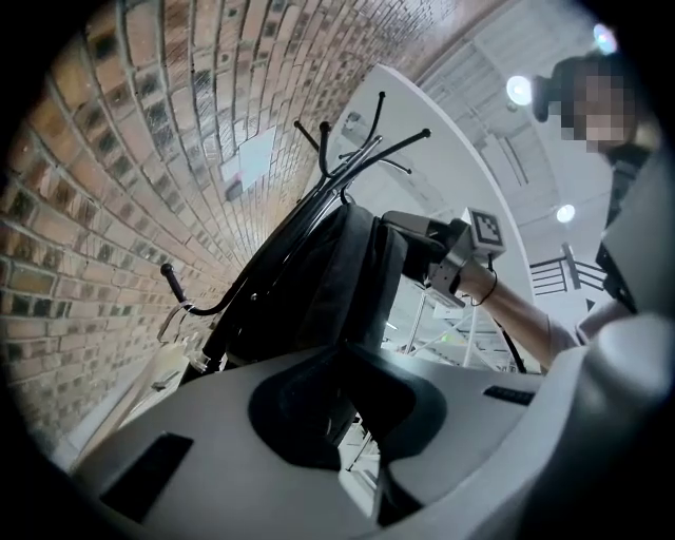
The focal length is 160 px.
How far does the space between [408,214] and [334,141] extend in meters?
1.69

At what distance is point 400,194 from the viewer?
177.1 cm

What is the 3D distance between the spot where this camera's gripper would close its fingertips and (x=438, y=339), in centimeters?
157.3

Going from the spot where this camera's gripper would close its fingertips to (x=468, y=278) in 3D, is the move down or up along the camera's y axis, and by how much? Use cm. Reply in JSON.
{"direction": "up", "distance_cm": 3.8}

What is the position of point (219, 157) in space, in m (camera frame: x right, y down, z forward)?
(-0.407, -0.383, 0.406)

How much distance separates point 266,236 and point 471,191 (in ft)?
7.55

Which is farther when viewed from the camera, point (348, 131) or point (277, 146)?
point (348, 131)

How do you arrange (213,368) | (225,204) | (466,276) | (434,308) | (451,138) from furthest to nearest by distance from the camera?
1. (434,308)
2. (451,138)
3. (225,204)
4. (466,276)
5. (213,368)

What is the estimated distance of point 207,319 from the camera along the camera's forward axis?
137.4cm

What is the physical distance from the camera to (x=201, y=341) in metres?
1.49

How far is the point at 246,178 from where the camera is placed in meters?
0.64

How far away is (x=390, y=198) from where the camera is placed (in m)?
1.89

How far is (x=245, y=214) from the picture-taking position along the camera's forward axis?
89.8 centimetres

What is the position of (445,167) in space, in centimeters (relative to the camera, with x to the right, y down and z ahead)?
(106.0, -100.4, 123.6)

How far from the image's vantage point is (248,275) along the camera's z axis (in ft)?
0.67

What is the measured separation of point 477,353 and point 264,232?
2.34 m

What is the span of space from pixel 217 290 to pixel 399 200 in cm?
223.6

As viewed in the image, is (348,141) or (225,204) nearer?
(225,204)

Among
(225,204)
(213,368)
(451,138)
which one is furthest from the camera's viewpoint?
(451,138)

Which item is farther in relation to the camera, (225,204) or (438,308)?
(438,308)

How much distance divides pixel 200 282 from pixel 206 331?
1.21 m

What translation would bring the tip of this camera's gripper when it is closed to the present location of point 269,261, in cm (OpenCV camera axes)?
(-10.6, -6.4, 10.6)

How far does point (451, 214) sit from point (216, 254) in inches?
91.87

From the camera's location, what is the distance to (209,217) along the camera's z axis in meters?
0.58

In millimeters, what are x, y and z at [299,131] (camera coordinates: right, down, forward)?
(-218, -769, 712)

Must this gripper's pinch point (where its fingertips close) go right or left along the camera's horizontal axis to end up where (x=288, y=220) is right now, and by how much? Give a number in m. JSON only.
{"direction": "left", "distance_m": 0.092}

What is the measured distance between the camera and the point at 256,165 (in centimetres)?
63.8
